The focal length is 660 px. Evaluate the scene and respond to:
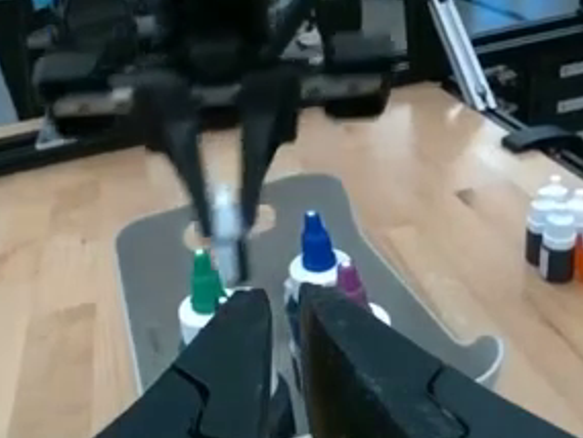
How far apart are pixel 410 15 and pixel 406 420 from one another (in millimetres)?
709

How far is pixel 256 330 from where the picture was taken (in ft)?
0.285

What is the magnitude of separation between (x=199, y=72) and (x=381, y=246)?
207mm

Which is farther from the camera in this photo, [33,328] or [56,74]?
[33,328]

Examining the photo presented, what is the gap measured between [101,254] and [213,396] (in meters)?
0.470

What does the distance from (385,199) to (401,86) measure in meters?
0.260

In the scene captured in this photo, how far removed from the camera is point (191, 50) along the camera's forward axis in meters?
0.323

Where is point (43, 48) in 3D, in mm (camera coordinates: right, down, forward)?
(-392, -270, 1001)

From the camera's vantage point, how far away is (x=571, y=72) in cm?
78.8

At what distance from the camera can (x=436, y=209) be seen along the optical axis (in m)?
0.514

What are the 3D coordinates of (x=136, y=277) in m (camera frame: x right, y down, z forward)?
(-0.092, 0.034, 0.384)

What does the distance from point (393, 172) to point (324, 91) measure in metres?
0.240

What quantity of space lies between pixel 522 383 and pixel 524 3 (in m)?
3.145

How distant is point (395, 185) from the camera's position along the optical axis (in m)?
0.555

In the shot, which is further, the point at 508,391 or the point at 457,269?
the point at 457,269

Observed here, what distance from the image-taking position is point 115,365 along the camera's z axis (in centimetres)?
40.1

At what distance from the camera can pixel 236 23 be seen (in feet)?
1.069

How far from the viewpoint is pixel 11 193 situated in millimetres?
642

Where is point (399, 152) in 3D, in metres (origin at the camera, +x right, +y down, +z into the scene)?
(0.095, -0.060, 0.608)

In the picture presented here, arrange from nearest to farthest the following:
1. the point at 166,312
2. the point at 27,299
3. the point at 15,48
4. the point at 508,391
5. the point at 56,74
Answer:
1. the point at 56,74
2. the point at 508,391
3. the point at 166,312
4. the point at 27,299
5. the point at 15,48

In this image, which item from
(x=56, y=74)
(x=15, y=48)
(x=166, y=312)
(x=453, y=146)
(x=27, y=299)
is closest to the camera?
(x=56, y=74)

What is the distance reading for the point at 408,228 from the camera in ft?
1.628

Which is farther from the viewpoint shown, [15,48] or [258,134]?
[15,48]
